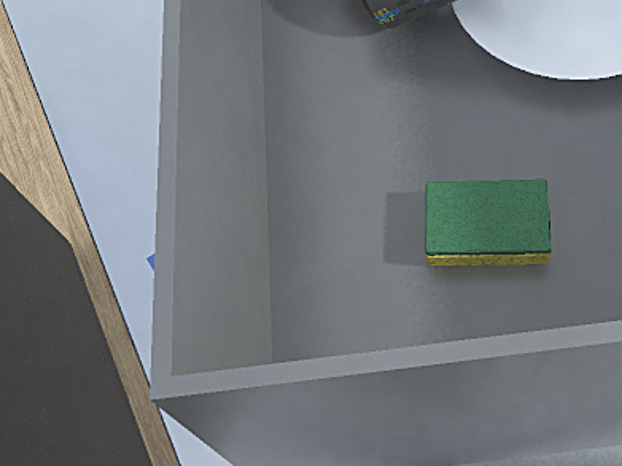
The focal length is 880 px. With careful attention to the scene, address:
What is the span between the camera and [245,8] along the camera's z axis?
682 mm

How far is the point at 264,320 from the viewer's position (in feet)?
1.995

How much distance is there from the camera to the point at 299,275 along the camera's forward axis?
0.641 metres

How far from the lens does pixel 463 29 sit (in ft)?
2.335

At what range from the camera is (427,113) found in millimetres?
682

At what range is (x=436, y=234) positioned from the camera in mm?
609

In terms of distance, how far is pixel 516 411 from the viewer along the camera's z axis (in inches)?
17.86
